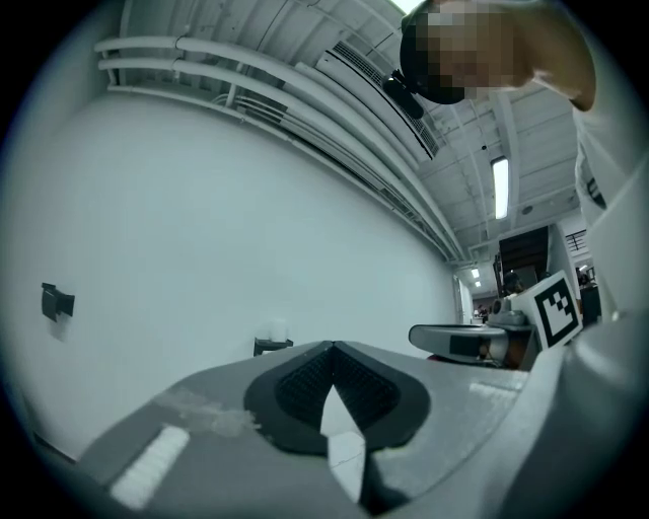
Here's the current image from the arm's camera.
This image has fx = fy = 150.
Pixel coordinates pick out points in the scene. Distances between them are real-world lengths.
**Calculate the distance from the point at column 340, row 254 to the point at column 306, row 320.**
21 in

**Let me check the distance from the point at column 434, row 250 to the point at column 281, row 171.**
126 in

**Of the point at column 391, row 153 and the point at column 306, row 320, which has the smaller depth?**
the point at column 306, row 320

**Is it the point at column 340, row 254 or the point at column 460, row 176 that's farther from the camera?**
the point at column 460, row 176

